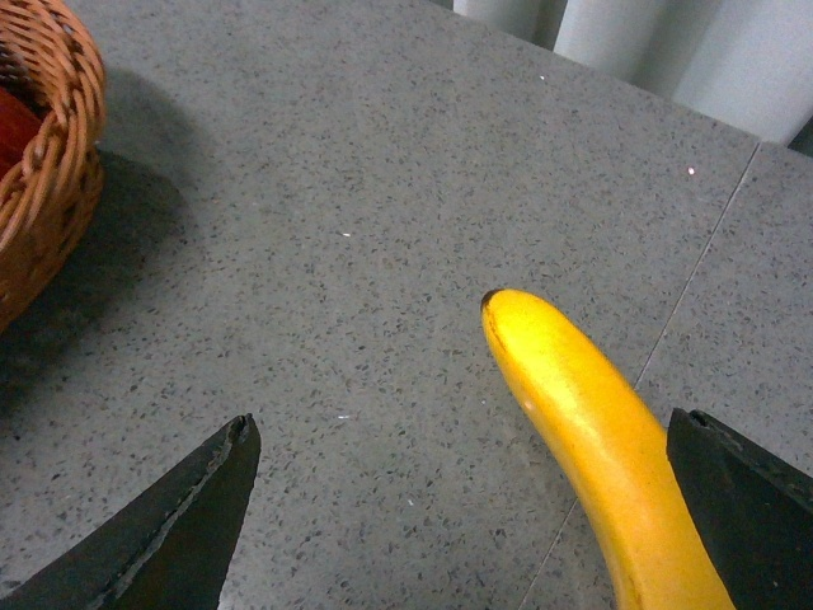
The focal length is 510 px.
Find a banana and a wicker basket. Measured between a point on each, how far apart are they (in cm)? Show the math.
Banana: pixel (602, 435), depth ≈ 16.4 cm
Wicker basket: pixel (66, 165), depth ≈ 19.2 cm
Difference in the image plane ≈ 21.7 cm
Depth difference = 19.2 − 16.4 = 2.8 cm
Distance = √(difference in the image plane² + depth difference²) = √(21.7² + 2.8²) = 21.9 cm
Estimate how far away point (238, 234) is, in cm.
25.6
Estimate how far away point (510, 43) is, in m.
0.328
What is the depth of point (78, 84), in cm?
21.3
